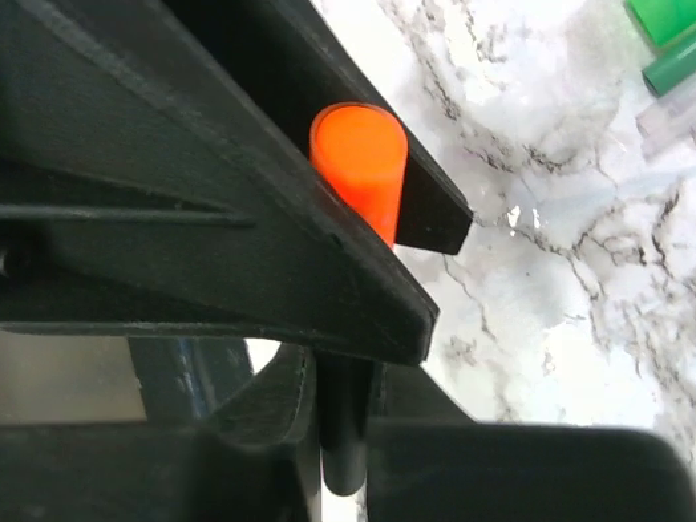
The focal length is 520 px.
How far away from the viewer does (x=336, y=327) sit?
8.4 centimetres

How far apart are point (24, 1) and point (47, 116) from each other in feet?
0.06

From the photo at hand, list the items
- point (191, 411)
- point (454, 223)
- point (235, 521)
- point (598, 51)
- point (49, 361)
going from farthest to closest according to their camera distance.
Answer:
1. point (49, 361)
2. point (191, 411)
3. point (598, 51)
4. point (454, 223)
5. point (235, 521)

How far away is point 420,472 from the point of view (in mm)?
43

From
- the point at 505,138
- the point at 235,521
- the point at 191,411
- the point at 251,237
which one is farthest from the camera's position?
the point at 191,411

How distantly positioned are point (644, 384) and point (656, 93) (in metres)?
0.11

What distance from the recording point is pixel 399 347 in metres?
0.09

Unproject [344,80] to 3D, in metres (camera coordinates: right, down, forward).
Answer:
(-0.001, -0.032, 0.092)

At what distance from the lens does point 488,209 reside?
22.8 cm

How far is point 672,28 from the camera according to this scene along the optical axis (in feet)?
0.56

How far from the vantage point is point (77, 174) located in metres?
0.08

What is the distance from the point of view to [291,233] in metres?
0.07

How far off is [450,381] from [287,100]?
0.605 ft

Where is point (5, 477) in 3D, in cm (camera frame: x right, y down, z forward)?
(-2.1, 1.4, 3.3)

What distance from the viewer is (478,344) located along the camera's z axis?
0.24m

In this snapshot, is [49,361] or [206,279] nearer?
[206,279]

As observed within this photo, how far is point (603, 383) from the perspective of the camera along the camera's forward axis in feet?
0.68

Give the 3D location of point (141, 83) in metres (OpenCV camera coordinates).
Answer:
(-0.025, -0.021, 0.064)

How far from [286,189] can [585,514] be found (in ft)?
0.18

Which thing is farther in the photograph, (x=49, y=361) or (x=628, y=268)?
(x=49, y=361)

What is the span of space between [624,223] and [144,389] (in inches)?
13.47

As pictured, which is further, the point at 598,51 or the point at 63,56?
the point at 598,51
